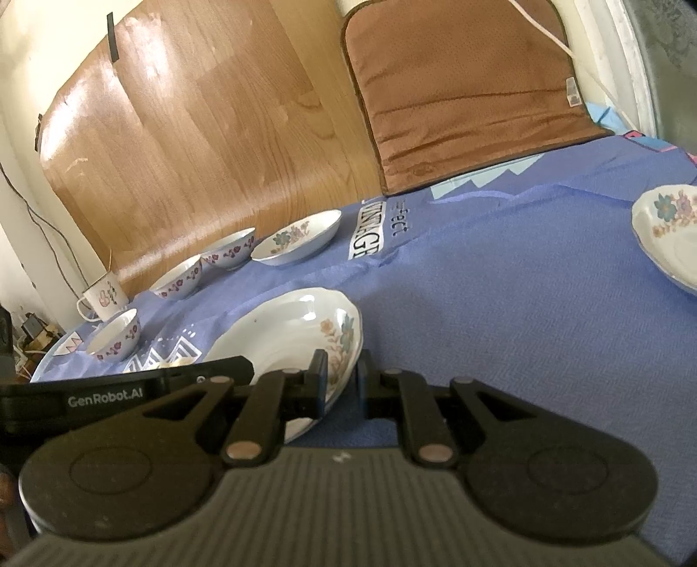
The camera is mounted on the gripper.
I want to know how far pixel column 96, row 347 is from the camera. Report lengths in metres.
0.332 metres.
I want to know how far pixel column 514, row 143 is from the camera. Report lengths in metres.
0.391 metres.
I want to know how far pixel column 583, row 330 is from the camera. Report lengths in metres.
0.120 metres.
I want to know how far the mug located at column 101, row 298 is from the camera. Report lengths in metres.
0.553 metres.
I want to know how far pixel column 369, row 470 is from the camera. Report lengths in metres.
0.051 metres.
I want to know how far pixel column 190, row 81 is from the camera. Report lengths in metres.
0.449 metres.
